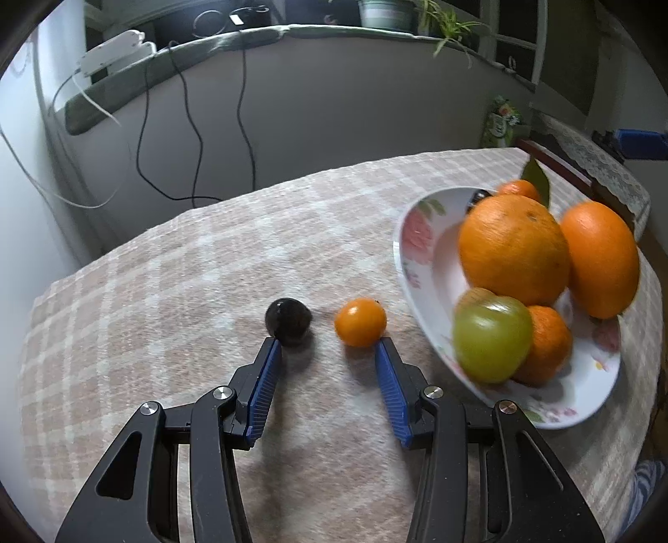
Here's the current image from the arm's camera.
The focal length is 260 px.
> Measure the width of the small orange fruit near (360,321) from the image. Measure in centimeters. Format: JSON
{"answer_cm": 2.4}
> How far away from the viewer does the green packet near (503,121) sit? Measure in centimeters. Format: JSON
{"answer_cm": 59.3}
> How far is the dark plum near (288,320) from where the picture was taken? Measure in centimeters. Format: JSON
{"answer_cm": 11.8}
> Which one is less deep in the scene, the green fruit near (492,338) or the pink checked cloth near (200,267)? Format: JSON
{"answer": "green fruit"}
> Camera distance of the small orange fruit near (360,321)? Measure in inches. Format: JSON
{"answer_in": 4.3}
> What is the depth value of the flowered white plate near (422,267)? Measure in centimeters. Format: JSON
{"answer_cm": 12.9}
